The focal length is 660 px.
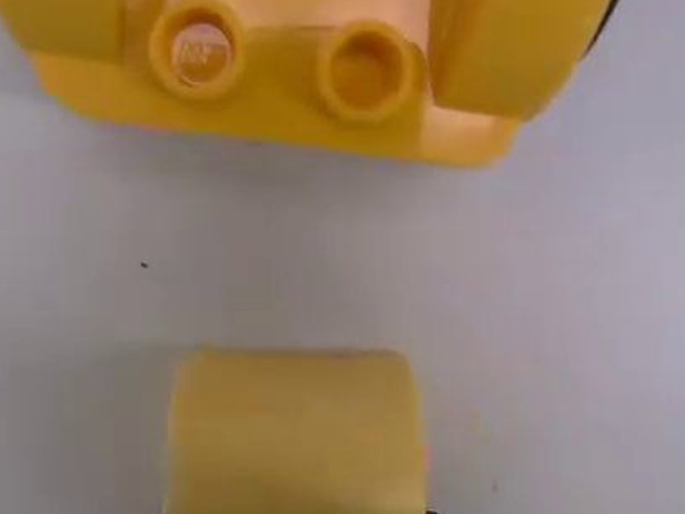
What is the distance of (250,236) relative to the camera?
3.58 inches

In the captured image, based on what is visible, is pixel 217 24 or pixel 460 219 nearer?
pixel 217 24

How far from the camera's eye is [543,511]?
4.10 inches

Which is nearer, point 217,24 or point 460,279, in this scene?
point 217,24

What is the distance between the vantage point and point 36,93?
84mm

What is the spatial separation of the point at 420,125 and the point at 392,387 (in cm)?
3.3

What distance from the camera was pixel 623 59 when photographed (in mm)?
93

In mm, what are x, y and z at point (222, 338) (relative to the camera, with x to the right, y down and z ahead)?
(-17, 12, 93)

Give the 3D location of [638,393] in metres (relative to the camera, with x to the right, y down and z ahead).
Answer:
(0.045, 0.021, 0.102)

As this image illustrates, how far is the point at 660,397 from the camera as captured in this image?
0.10 m

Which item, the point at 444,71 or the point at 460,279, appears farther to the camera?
the point at 460,279

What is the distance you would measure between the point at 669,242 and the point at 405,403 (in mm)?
47

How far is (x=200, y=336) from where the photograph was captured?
0.09 meters

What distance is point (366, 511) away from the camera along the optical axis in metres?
0.07

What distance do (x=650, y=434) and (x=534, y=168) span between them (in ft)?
0.15

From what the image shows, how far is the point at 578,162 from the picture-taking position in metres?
0.10

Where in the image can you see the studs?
(368, 71)

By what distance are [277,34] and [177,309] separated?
0.138ft
